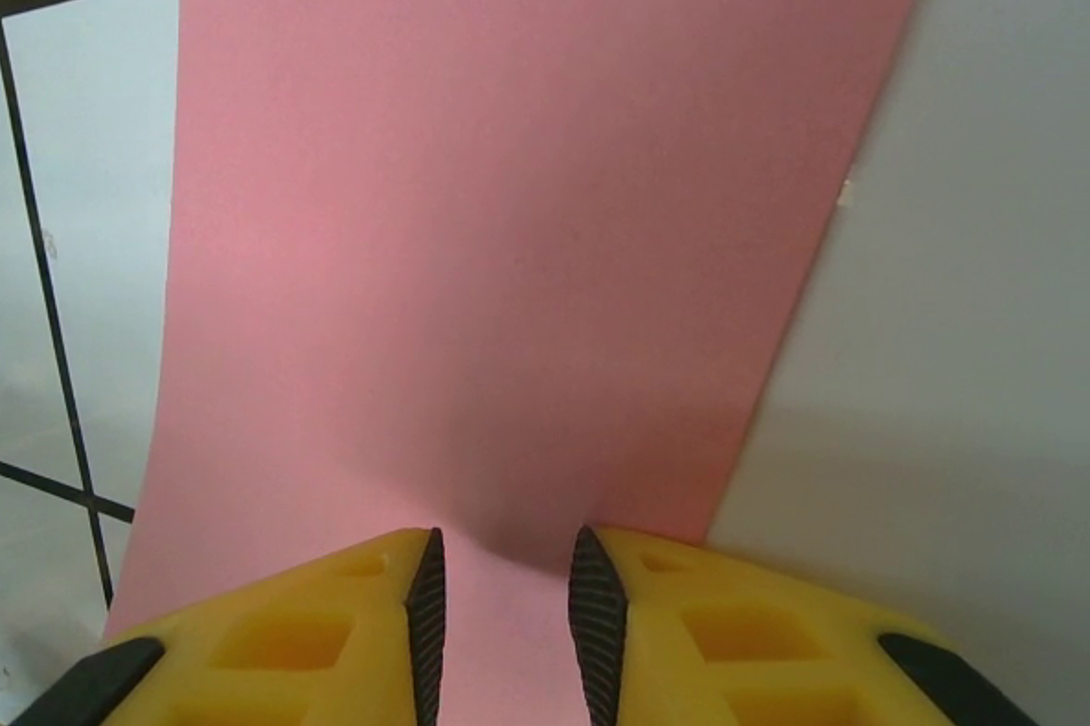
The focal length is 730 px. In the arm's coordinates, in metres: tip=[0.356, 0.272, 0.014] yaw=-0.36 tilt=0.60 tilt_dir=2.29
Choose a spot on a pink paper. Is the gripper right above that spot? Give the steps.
Pink paper: pixel (511, 157)
Where the gripper would land: (532, 548)
Gap right in the image ~ -0.001 m
Gap up in the image ~ 0.051 m
Image right, in the arm's axes = (cos(yaw), sin(yaw)) = (cos(-0.36), sin(-0.36)) = (0.936, -0.352)
Image up, in the arm's axes = (-sin(yaw), cos(yaw)) = (0.352, 0.936)
Move = gap right * image right + gap up * image up = -0.001 * (0.936, -0.352) + 0.051 * (0.352, 0.936) = (0.017, 0.048) m
New position = tip + move = (0.356, 0.272) + (0.017, 0.048) = (0.373, 0.320) m
Length of the move = sqrt(0.017**2 + 0.048**2) = 0.051 m
Lined up (within 0.02 m)? 0.051 >= 0.02, so no
